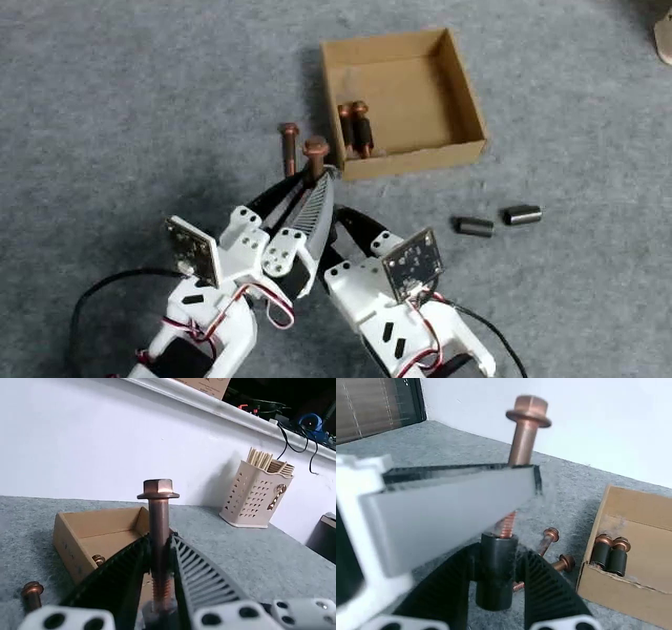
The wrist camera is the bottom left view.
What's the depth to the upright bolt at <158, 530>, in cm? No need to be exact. Maybe 12cm.
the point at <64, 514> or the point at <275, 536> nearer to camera the point at <64, 514>
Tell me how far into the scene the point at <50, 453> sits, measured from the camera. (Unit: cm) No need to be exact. That's 43cm.
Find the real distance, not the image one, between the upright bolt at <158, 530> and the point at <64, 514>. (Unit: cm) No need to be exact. approx 25cm
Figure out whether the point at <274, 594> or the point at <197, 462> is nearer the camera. The closer one is the point at <274, 594>.
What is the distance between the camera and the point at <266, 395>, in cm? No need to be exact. Estimated at 80cm.
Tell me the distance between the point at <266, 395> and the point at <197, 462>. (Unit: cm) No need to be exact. ~40cm
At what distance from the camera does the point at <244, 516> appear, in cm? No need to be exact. Approximately 63cm.
